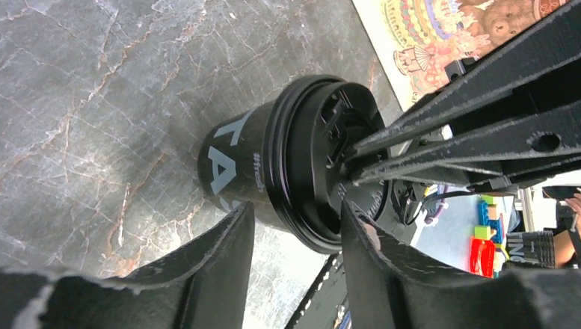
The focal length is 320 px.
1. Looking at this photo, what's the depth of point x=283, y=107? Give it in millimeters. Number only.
141
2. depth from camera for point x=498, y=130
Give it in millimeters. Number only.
132
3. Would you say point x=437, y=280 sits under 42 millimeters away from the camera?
No
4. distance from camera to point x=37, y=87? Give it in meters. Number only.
0.154
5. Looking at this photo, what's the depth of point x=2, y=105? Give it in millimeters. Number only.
146
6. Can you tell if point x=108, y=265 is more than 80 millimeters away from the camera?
Yes
